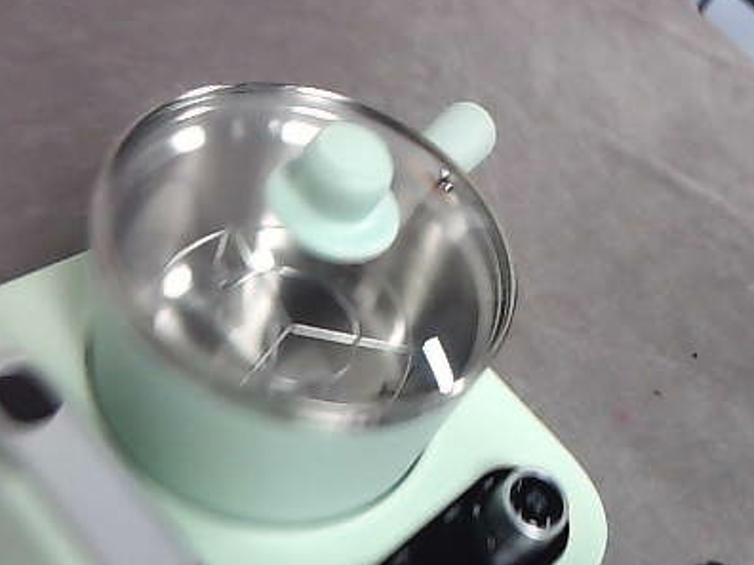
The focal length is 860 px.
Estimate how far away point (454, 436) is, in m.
0.41
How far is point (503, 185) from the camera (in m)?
0.61
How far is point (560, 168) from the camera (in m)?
0.65
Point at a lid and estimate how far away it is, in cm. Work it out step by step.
Location: (292, 242)
Endpoints: (91, 232), (510, 273)
Apparent size = sqrt((510 - 91)**2 + (273 - 232)**2) = 421 px
Real size ~ 15.8 cm
Distance from the camera = focal length * real size / apparent size = 860 * 15.8 / 421 = 32.3 cm
